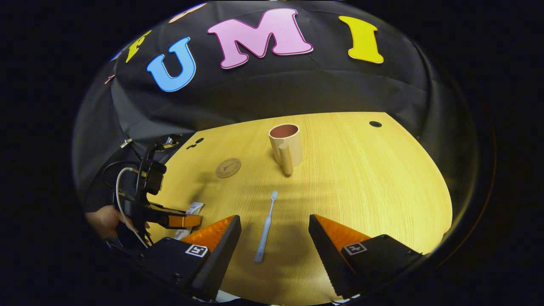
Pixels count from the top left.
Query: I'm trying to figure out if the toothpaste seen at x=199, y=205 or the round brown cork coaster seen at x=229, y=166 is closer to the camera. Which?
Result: toothpaste
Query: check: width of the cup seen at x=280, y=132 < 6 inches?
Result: Yes.
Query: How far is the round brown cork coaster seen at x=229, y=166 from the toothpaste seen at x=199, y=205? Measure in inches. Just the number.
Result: 6.8
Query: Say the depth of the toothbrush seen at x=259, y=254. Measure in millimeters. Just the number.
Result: 186
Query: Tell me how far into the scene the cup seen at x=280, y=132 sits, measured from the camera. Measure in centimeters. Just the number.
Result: 35.9
